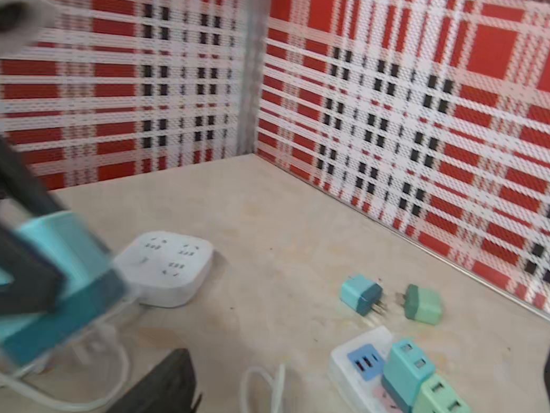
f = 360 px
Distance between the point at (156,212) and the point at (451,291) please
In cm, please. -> My estimate is 48.3 centimeters.
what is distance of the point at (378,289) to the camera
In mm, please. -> Around 470 millimeters.
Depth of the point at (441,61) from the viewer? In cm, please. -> It's about 54.7 centimeters away.
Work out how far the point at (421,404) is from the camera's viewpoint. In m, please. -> Around 0.294 meters.
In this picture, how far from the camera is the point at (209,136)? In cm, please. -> Maybe 89.3 centimeters.
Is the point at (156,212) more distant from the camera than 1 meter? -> No.
